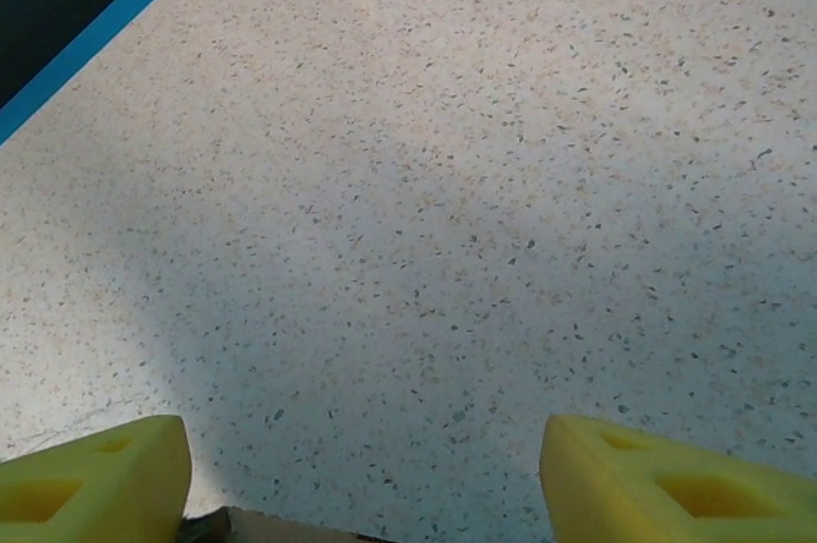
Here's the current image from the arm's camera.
What distance lies between the cardboard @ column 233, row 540 and the tips of the gripper? (Unit: cm)
2.4 cm
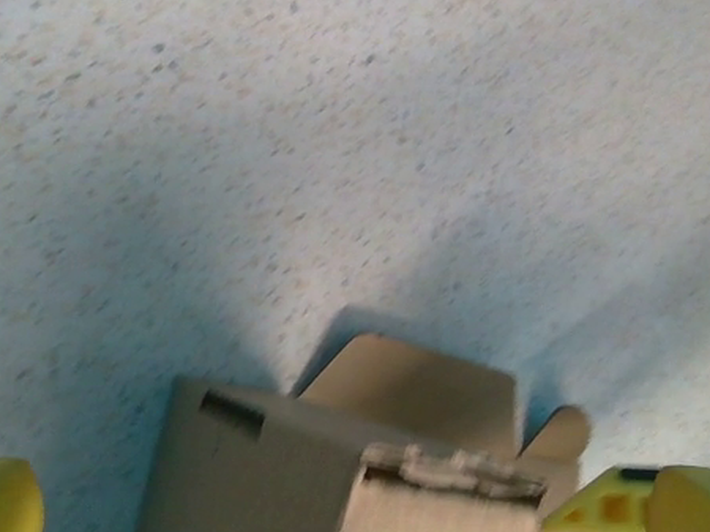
What distance lies between the box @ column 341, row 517 and the tips of the gripper? (Unit: cm)
2.7 cm
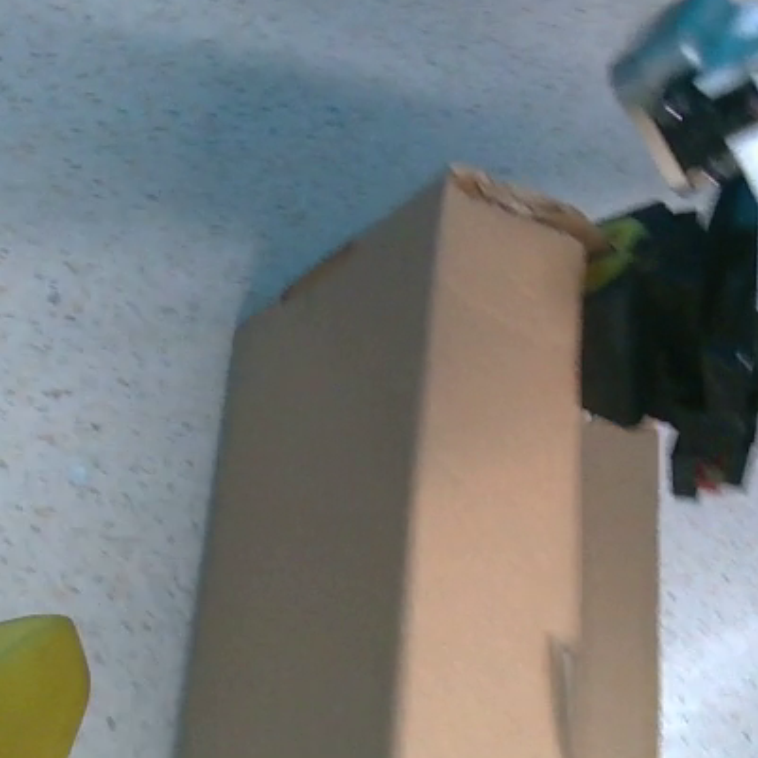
What distance lies between the cardboard @ column 396, row 683 and the tips of the gripper? (Unit: cm)
9.1 cm
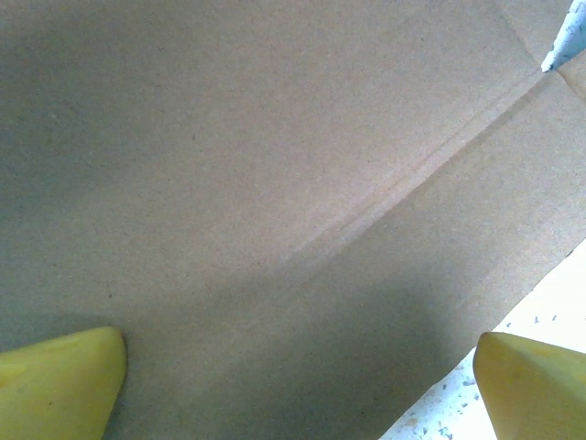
What distance lies between the cardboard @ column 304, row 196 and the tips of the gripper? (Unit: cm)
4.4 cm
